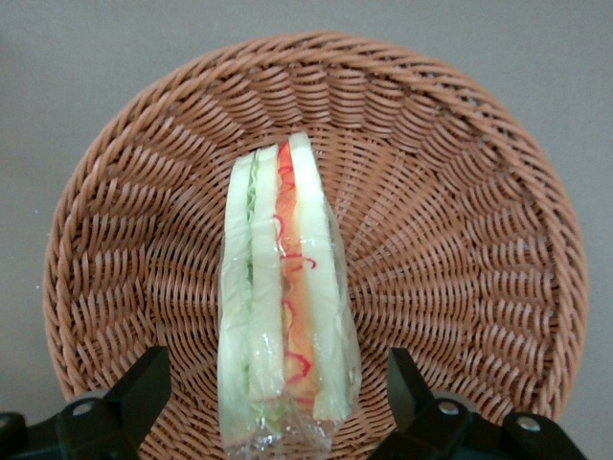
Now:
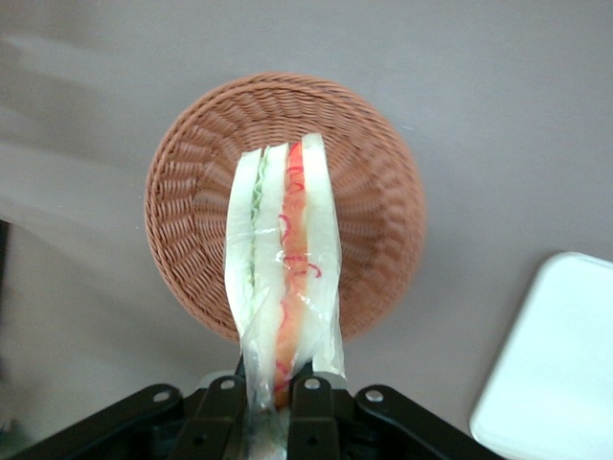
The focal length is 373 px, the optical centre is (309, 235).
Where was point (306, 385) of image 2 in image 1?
on the gripper
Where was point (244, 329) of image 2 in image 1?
moved
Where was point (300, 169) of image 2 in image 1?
moved
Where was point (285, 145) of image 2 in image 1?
moved
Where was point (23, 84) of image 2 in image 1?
out of view
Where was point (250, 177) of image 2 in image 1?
moved
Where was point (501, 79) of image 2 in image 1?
out of view
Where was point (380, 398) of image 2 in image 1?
on the gripper
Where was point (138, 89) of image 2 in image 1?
[68, 46]
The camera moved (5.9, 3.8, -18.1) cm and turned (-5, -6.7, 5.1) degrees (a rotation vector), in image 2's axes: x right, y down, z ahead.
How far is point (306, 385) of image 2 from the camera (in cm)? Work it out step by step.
Same point in image 1: it moves with the camera, so can't triangulate
Estimated depth ≈ 11.5 cm
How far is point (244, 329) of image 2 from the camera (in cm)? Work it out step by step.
Same point in image 1: it moved, so can't triangulate
Estimated depth ≈ 14.9 cm
